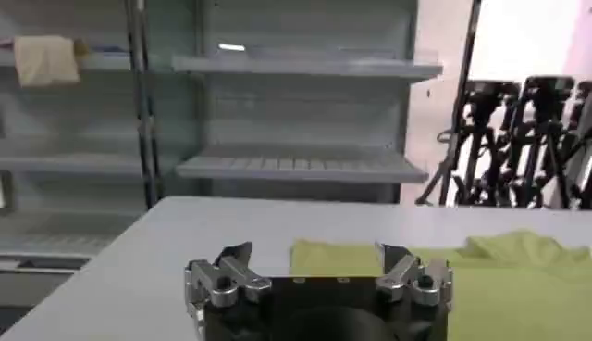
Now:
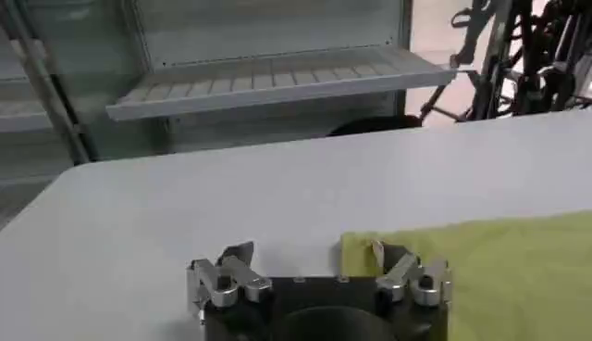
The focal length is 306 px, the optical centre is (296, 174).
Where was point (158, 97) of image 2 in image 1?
[211, 165]
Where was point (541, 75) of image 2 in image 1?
[509, 186]
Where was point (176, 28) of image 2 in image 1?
[232, 119]
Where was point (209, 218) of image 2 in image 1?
[238, 227]
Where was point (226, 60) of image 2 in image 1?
[263, 145]
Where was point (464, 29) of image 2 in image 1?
[446, 144]
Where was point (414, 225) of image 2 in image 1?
[335, 242]
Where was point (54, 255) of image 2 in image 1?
[164, 231]
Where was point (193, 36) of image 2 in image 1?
[243, 125]
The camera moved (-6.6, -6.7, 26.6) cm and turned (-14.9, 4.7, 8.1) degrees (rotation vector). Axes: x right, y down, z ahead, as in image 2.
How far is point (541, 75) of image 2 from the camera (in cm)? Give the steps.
Match in image 1: (509, 186)
Lens distortion: small
Corrected for the turn = (509, 186) rotated by (14.9, -4.7, -8.1) degrees = (474, 79)
Disparity in x = 474 − 541 = -67 px
Pixels from centre = 474 − 296 = 178 px
Depth = (focal length × move right − pixels from centre × move ahead) ÷ disparity = (306 × (-6.6) − 178 × 26.6) ÷ (-67) = (-2019.6 − 4734.8) ÷ (-67) = -6754.4 ÷ (-67) = 100.8 cm
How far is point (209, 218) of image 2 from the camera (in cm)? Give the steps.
Match in image 1: (238, 227)
Lens distortion: small
Corrected for the turn = (238, 227) rotated by (14.9, -4.7, -8.1) degrees = (215, 157)
Disparity in y = 157 − 218 = -61 px
Pixels from centre = 157 − 174 = -17 px
Depth = (focal length × move down − pixels from centre × move ahead) ÷ disparity = (306 × (-6.7) − (-17) × 26.6) ÷ (-61) = (-2050.2 − (-452.2)) ÷ (-61) = -1598 ÷ (-61) = 26.2 cm
